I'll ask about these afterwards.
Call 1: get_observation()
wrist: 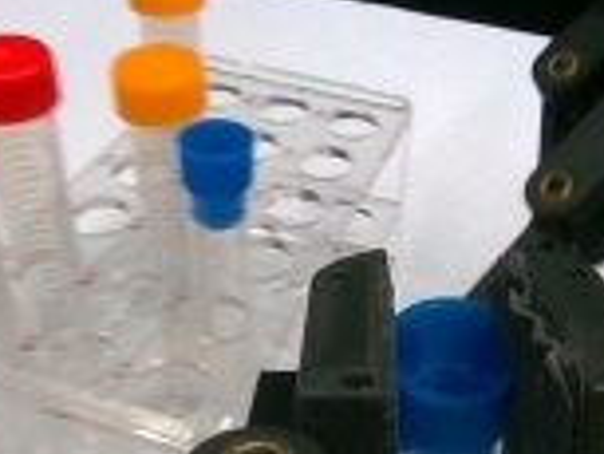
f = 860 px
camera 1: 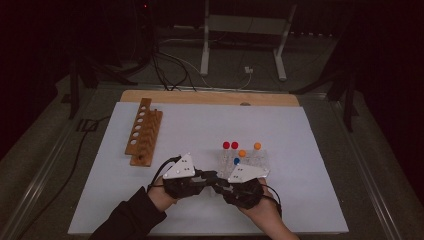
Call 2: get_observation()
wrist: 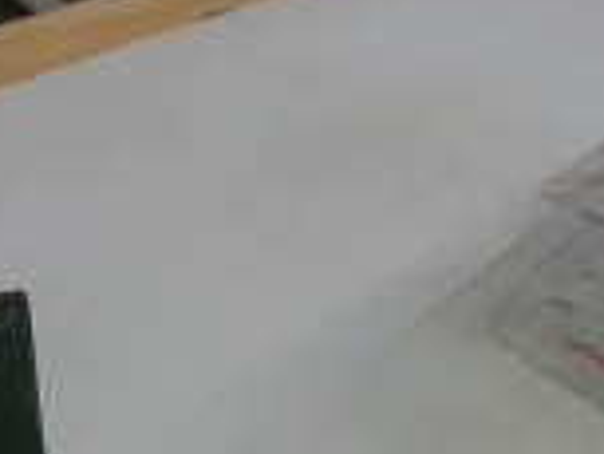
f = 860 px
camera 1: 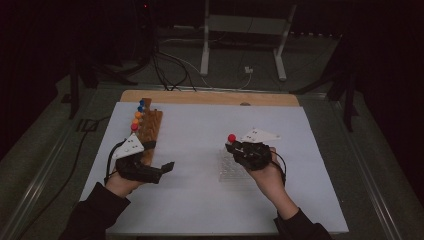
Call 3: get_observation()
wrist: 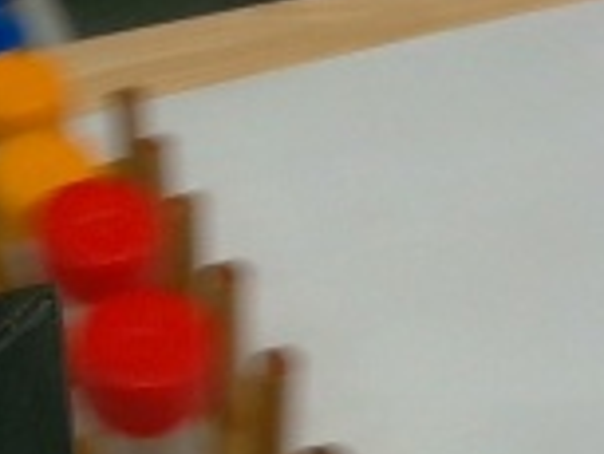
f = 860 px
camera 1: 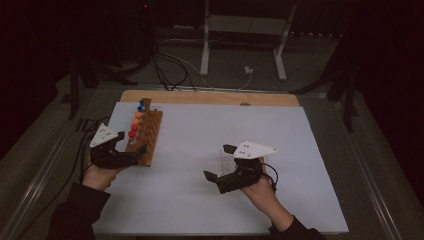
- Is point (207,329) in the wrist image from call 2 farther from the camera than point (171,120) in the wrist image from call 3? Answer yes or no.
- no
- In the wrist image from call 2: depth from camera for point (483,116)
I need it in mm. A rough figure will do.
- 441 mm
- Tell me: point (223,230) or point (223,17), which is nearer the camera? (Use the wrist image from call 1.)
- point (223,230)
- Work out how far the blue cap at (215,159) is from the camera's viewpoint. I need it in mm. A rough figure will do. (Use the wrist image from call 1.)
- 179 mm
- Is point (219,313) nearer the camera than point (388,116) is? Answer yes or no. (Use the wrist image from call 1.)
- yes
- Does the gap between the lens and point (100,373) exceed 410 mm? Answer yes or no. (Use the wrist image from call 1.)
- no
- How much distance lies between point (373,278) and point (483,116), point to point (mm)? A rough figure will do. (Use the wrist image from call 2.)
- 144 mm
